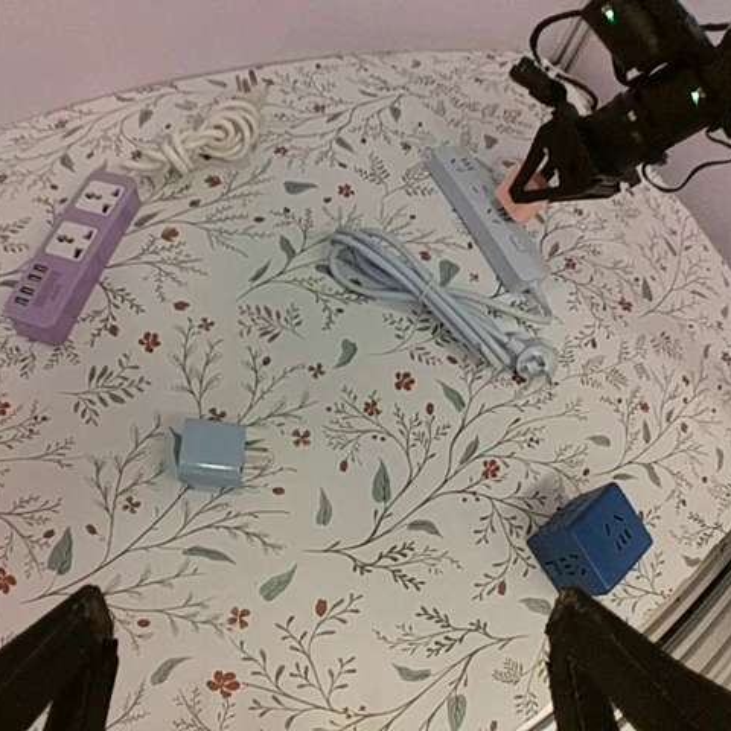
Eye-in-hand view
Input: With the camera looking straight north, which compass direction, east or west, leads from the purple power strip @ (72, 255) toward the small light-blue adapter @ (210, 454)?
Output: East.
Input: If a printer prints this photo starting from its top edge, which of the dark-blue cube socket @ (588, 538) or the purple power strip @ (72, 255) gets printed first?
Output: The purple power strip.
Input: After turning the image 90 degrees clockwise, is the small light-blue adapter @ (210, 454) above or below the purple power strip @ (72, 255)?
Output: Below.
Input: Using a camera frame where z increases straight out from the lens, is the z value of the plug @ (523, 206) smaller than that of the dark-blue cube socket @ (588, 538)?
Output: No.
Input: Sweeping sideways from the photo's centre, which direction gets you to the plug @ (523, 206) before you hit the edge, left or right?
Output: Right.
